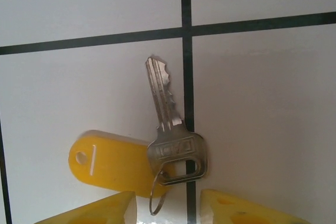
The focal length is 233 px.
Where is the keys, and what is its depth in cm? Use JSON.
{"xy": [171, 133], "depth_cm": 9.7}
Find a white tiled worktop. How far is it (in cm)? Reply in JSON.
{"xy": [269, 91], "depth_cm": 8.7}
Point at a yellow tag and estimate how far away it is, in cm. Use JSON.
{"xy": [107, 164], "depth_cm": 10.4}
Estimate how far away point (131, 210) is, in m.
0.08
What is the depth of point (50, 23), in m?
0.11
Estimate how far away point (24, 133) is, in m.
0.12
